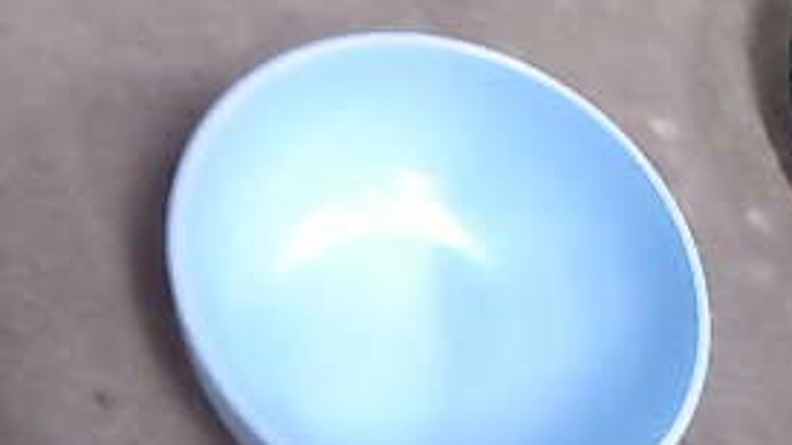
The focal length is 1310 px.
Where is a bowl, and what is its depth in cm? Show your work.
Pixel: (435, 273)
Edges: (171, 284), (703, 284)
Apparent size = 703 - 171 = 532 px
True size ≈ 13.8 cm
Distance from the camera = focal length × true size / apparent size = 1310 × 13.8 / 532 = 34.0 cm
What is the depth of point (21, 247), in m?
0.34
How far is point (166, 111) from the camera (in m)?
0.37
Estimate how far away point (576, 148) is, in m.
0.36
